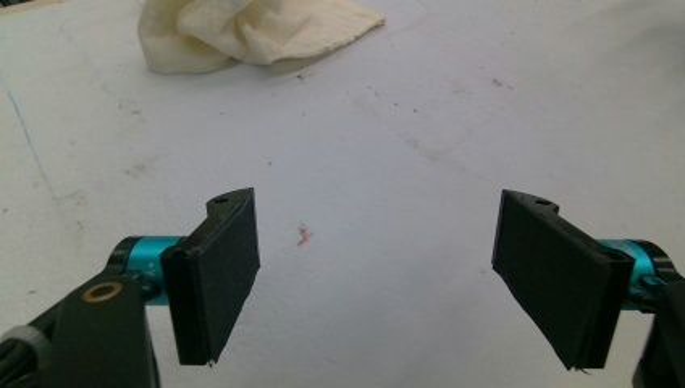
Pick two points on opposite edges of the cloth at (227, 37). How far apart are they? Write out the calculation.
Real span ≈ 16.8 cm
Endpoints: (139, 37), (359, 37)
Span in the image = 359 − 139 = 220 px
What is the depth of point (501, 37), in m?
0.30
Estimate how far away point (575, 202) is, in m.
0.19
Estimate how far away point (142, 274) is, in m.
0.07
